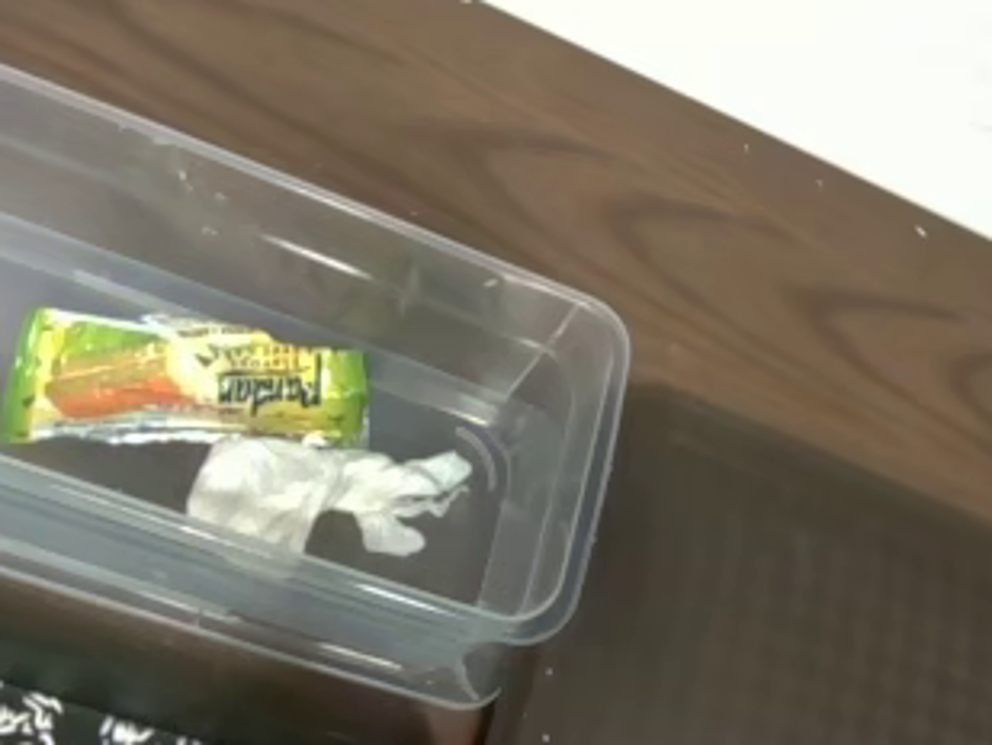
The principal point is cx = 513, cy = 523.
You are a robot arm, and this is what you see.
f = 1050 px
Report x, y, z in inches for the snack wrapper, relative to the camera, with axes x right, y down, z forward.
(-5.3, -2.2, 16.1)
